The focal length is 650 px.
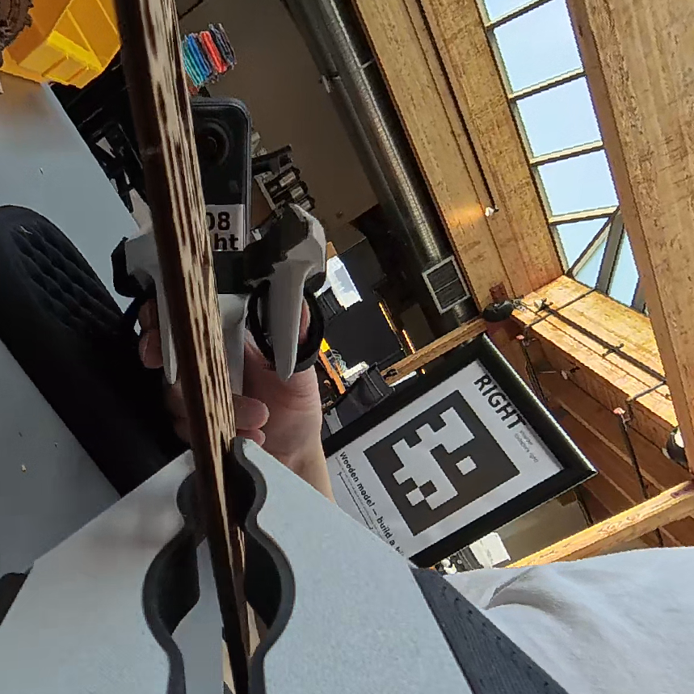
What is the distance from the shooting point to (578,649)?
28.1cm

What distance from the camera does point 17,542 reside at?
183 millimetres

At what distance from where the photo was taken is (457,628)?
8.3 cm

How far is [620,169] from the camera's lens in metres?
4.825

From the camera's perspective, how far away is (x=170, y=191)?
0.094m

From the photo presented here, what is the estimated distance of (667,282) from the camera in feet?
16.412

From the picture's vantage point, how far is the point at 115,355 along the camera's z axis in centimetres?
31.6

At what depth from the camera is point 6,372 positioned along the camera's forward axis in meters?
0.241

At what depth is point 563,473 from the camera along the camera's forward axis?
82.9cm
